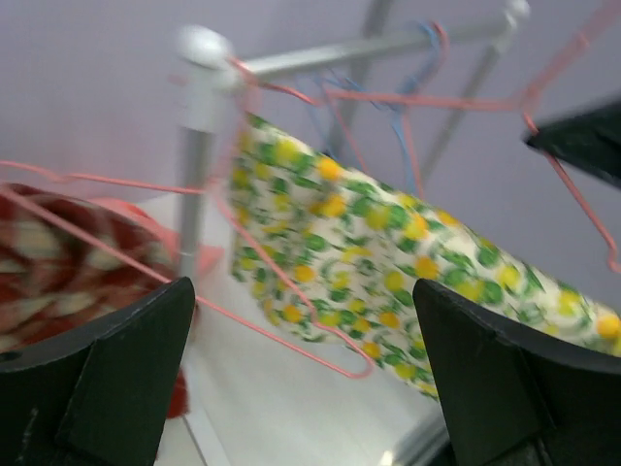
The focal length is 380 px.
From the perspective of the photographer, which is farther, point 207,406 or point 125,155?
point 125,155

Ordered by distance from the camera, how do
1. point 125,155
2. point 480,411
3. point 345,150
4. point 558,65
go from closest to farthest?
point 480,411 < point 558,65 < point 125,155 < point 345,150

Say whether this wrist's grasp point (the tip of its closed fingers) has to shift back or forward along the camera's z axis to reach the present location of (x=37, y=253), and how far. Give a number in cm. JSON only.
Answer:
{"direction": "forward", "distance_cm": 18.9}

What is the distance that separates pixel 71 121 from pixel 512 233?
859 millimetres

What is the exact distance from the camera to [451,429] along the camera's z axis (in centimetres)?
11.3

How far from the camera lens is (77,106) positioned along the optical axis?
24.75 inches

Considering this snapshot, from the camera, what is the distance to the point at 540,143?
0.237 meters

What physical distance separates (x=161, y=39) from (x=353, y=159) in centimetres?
57.9

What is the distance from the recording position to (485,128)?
2.413 ft

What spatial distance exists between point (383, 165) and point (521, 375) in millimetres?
948

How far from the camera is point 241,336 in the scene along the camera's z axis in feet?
2.266

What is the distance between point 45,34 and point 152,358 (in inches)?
24.68

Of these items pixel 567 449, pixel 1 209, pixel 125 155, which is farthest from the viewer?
pixel 125 155

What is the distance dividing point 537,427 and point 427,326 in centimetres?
6.5

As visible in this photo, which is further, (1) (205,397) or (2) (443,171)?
(2) (443,171)

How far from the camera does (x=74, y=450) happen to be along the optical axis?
7.4 centimetres

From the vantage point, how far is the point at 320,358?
683 millimetres

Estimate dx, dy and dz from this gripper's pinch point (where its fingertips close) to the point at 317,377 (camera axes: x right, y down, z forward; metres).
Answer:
(0.012, 0.231, 0.523)

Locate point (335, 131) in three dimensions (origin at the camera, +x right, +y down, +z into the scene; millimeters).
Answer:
(66, -299, 1078)

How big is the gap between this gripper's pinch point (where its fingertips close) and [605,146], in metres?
0.215

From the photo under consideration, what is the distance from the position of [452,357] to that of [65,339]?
4.05 inches

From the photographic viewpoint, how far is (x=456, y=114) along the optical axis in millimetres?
766

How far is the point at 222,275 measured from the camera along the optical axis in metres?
0.761

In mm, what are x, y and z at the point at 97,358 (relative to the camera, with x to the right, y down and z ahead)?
(-46, 26, 80)

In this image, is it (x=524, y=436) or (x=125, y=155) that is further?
(x=125, y=155)

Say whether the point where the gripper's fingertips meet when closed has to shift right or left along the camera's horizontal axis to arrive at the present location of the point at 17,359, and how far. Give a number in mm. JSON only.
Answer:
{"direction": "left", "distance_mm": 53}

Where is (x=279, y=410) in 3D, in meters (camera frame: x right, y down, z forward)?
(-0.053, 0.288, 0.625)
